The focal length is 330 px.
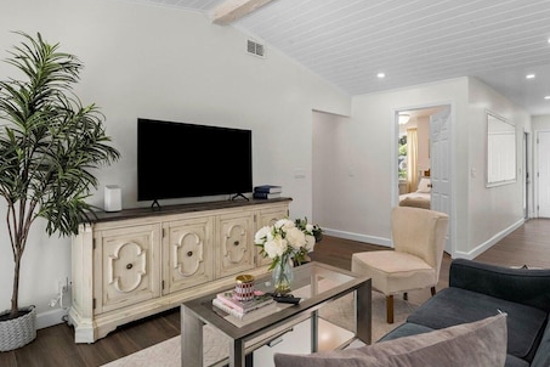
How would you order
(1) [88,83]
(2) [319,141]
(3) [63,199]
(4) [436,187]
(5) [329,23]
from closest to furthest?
(3) [63,199]
(1) [88,83]
(5) [329,23]
(4) [436,187]
(2) [319,141]

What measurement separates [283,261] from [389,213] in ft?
11.7

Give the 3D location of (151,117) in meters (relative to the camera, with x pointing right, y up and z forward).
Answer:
(-1.17, 0.64, 3.25)

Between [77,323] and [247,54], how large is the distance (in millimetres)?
3154

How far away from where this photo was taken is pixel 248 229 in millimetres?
3452

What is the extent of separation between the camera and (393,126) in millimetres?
4928

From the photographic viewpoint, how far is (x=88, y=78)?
9.52 feet

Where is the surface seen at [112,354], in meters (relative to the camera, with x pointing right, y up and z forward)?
(-1.10, -1.17, 2.35)

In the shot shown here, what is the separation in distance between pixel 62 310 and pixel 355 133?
177 inches

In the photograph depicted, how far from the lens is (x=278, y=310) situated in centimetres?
177

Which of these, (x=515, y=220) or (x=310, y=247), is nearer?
(x=310, y=247)

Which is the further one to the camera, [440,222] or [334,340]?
[440,222]

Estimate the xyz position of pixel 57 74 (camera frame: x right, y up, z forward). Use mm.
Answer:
(-1712, 869, 2742)

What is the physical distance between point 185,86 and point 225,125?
23.2 inches

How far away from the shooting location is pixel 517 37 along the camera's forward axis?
3.10 m

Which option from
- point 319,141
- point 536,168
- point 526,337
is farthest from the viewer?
point 536,168

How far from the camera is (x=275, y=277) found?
1959 mm

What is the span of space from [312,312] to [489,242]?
435 cm

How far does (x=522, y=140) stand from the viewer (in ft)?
21.6

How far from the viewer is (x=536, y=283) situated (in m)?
1.75

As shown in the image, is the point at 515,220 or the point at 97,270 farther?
the point at 515,220

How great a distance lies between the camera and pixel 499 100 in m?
5.20

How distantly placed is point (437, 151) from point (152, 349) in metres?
4.52
